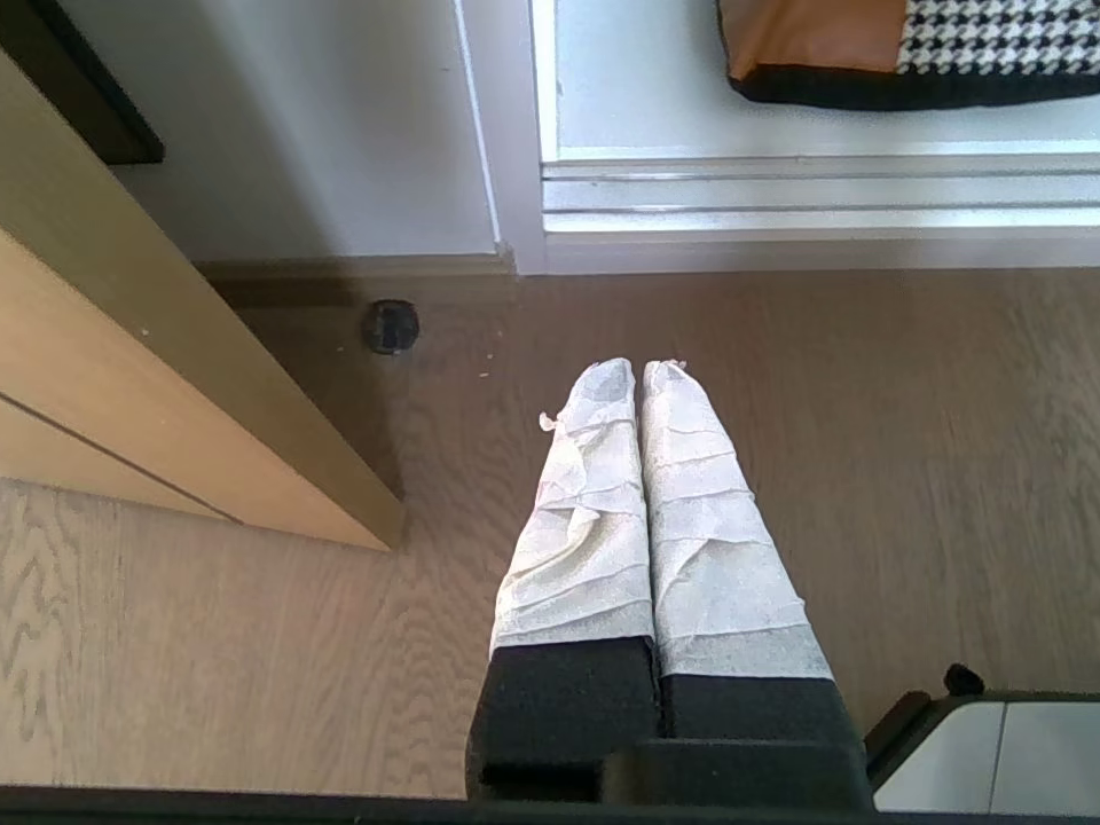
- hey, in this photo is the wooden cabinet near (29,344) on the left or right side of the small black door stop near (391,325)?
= left
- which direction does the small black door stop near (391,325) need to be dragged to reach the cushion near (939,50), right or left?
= right
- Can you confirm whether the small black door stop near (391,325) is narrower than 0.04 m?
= Nope
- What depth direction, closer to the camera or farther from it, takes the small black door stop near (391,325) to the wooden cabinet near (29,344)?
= closer
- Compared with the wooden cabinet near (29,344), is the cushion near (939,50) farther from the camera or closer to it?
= farther
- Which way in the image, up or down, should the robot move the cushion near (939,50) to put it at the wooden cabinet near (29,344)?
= down
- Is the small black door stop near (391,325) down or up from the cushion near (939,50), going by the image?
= down
